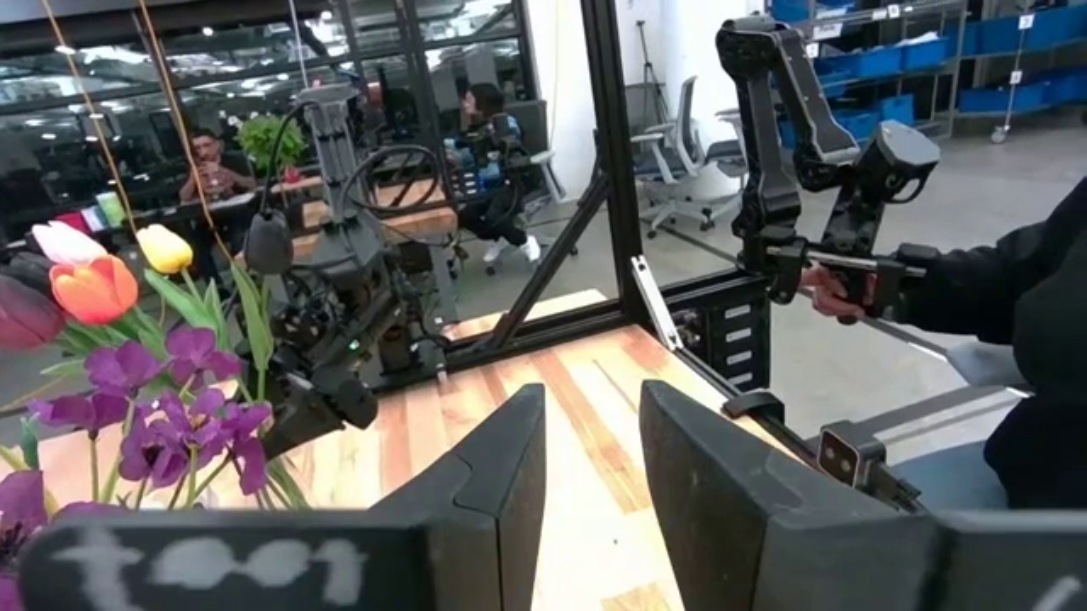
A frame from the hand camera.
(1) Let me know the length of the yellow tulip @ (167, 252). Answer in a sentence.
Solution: A ruler laid along the yellow tulip @ (167, 252) would read about 0.051 meters.
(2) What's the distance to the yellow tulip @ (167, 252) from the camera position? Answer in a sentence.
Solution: The distance between the lens and the yellow tulip @ (167, 252) is 0.503 meters.
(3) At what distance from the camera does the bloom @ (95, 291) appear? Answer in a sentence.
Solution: In this image, the depth of the bloom @ (95, 291) is roughly 0.353 meters.
